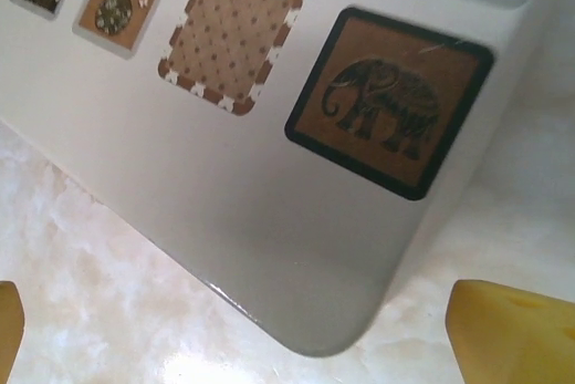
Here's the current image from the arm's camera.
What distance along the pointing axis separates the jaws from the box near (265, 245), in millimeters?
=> Roughly 22 millimeters.
